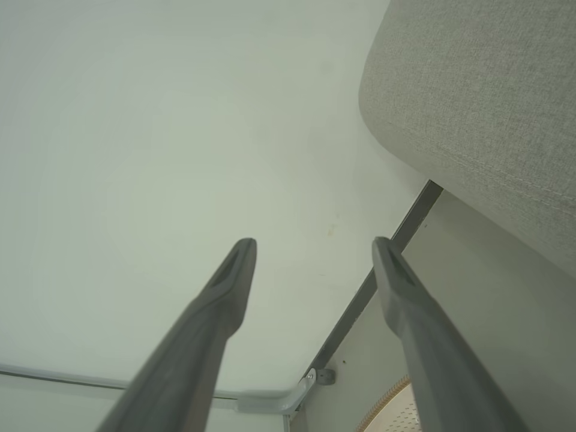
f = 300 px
The distance from the camera to pixel x=2, y=327 comes out to 72.3 centimetres.
The camera's distance to pixel x=11, y=329 is greater than its distance to pixel x=263, y=95 by 18.9 centimetres.
Seen from the camera, pixel x=285, y=395 lies at a depth of 95.5 centimetres.
Pixel x=240, y=176 has a depth from the camera of 60.4 centimetres.
Judging by eye, pixel x=162, y=277 is 70.0 centimetres from the camera.
